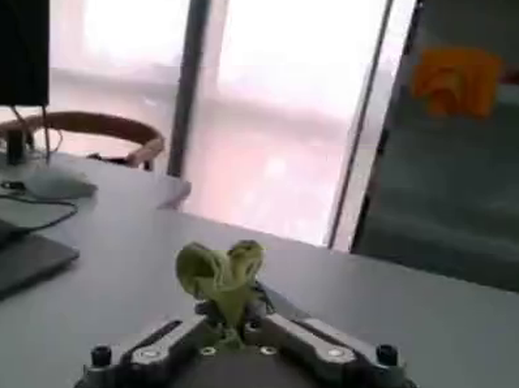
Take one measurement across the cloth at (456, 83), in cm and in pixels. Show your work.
Real size ≈ 14.8 cm
Edges: (456, 114), (458, 49)
Apparent size = sqrt((458 - 456)^2 + (114 - 49)^2) = 65 px
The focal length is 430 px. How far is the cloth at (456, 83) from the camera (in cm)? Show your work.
Depth = focal length * real size / apparent size = 430 * 14.8 / 65 = 97.9 cm
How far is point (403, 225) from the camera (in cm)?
108.0
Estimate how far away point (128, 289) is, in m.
0.419
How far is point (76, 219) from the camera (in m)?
0.575
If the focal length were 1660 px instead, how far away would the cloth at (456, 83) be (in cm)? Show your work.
Depth = focal length * real size / apparent size = 1660 * 14.8 / 65 = 378.0 cm
